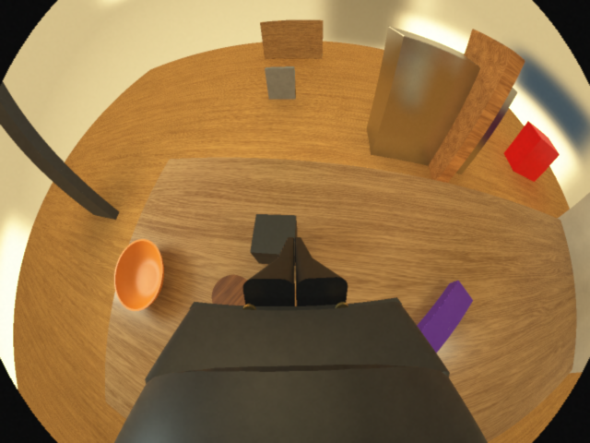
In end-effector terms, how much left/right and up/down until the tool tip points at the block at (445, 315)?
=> Slide 19.1 cm to the right and 10.1 cm down.
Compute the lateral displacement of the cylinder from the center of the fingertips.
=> For the cylinder: 7.4 cm to the left.
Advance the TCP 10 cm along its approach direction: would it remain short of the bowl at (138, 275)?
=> No.
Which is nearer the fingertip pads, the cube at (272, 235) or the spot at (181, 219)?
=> The closer one is the cube at (272, 235).
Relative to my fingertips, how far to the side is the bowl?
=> 24.5 cm to the left, more or less.
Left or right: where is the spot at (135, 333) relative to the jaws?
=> Confirmed: left.
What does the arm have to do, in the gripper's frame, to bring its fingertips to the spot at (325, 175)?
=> Go 5.1 cm to the right, 5.4 cm up and 16.8 cm forward.
